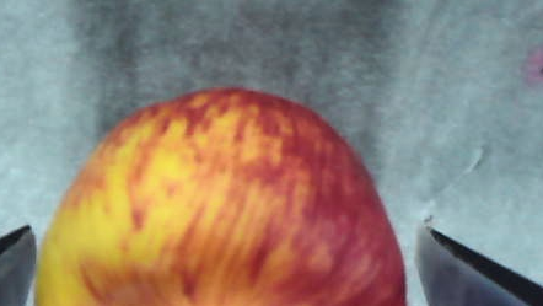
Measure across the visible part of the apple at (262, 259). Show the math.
Actual span ~ 6.6 cm
Opposite edges: (39, 259), (402, 259)
Span in the image = 402 - 39 = 363 px
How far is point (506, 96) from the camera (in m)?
0.139
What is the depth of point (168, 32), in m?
0.140
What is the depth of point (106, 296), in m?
0.090
